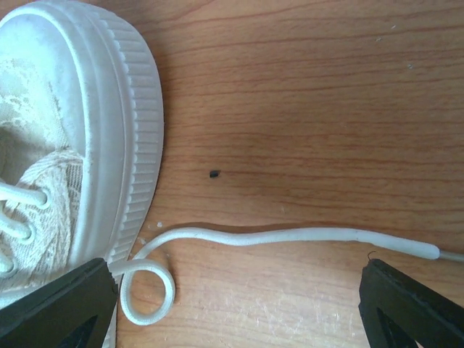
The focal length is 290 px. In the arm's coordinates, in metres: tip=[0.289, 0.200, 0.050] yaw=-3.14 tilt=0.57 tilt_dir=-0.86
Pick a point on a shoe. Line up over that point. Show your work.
Shoe: pixel (81, 99)
Where the gripper would land: (267, 245)
Gap right in the picture ≈ -0.063 m
Gap up in the picture ≈ 0.062 m
Picture right, in the arm's axes = (cos(yaw), sin(yaw)) = (cos(-3.14), sin(-3.14)) = (-1.000, -0.002)
Picture up, in the arm's axes = (-sin(yaw), cos(yaw)) = (0.002, -1.000)
Move = gap right × picture right + gap up × picture up = -0.063 × (-1.000, -0.002) + 0.062 × (0.002, -1.000) = (0.063, -0.062) m
New position = tip + move = (0.289, 0.200) + (0.063, -0.062) = (0.352, 0.138) m
Length of the move = √(0.063² + (-0.062)²) = 0.088 m
Lined up already (within 0.02 m)? 0.088 ≥ 0.02, so no
